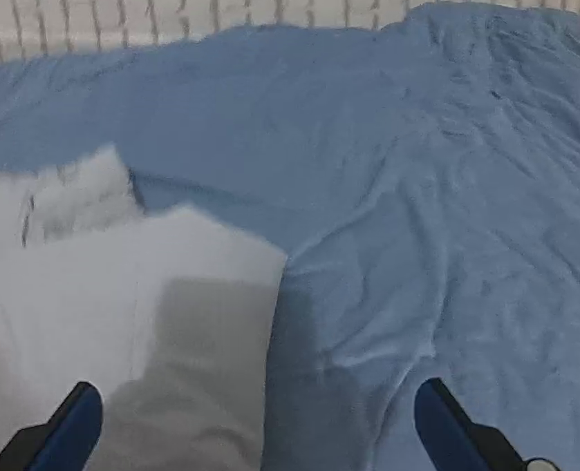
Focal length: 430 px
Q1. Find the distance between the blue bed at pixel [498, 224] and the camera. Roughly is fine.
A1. It's 40 cm away.

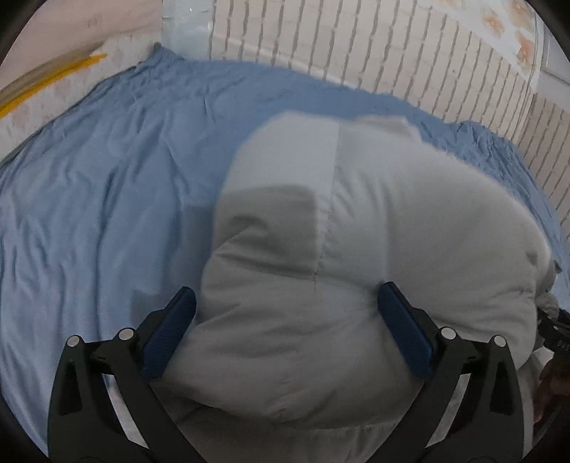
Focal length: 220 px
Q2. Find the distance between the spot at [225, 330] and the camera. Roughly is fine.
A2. It's 9 cm away.

